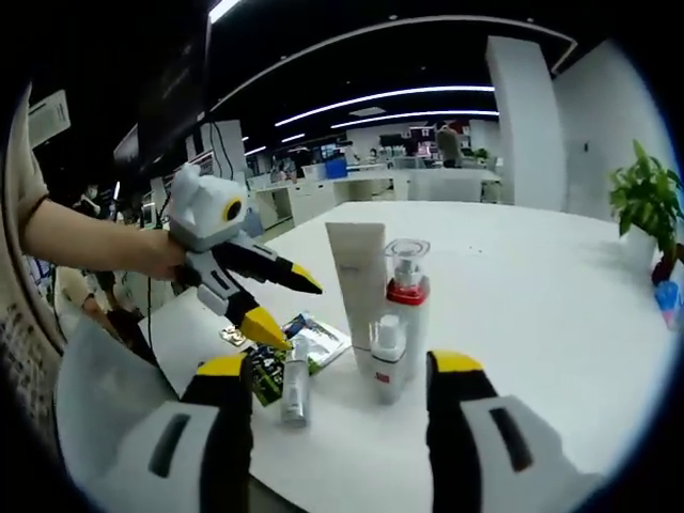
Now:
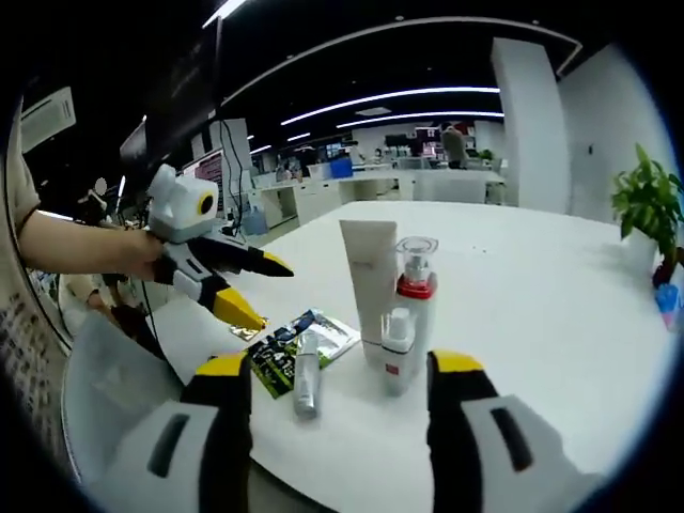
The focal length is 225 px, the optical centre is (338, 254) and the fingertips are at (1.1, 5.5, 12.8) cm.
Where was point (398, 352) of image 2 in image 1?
[388, 361]
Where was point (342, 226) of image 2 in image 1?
[328, 228]
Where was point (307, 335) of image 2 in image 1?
[297, 340]
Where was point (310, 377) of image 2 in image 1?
[300, 385]
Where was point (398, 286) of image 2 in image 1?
[387, 292]
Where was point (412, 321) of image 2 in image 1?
[402, 328]
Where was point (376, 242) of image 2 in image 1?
[365, 244]
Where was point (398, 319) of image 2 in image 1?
[386, 327]
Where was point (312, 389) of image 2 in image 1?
[302, 397]
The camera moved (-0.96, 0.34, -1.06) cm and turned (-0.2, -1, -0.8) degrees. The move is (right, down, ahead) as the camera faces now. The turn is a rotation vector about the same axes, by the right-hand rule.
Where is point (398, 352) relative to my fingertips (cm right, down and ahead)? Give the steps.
In image 1: (388, 361)
Lens distortion: small
Corrected for the turn = (388, 361) rotated by (0.2, 1, 0.8) degrees = (391, 361)
Shift in y = 361 - 352 = 9 px, too small to triangulate
Depth by eye: about 18.8 cm
Right of the camera: about 5.5 cm
Down from the camera: about 9.0 cm
From the fingertips = (right, down, depth) - fingertips = (5.5, 9.0, 18.8) - (1.1, 5.5, 12.8) = (4.4, 3.5, 6.0) cm
Between the fingers? no
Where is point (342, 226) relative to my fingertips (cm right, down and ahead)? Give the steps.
In image 1: (328, 228)
Lens distortion: small
Corrected for the turn = (328, 228) rotated by (0.2, 1, 0.8) degrees = (332, 227)
Shift in x = 332 - 342 = -10 px
Pixels from centre = 332 - 338 = -6 px
Depth = (focal length * move right - pixels from centre * move ahead) / shift = (225 * (-0.96) - (-6) * (-1.06)) / (-10) = (-216 - 6.36) / (-10) = -222.36 / (-10) = 22.2 cm
Right of the camera = (x - centre x) * depth / focal length = (342 - 338) * 22.2 / 225 = 0.4 cm
Down from the camera = (y - centre y) * depth / focal length = (226 - 254) * 22.2 / 225 = -2.8 cm
From the fingertips = (right, down, depth) - fingertips = (0.4, -2.8, 22.2) - (1.1, 5.5, 12.8) = (-0.7, -8.3, 9.4) cm
Between the fingers? no
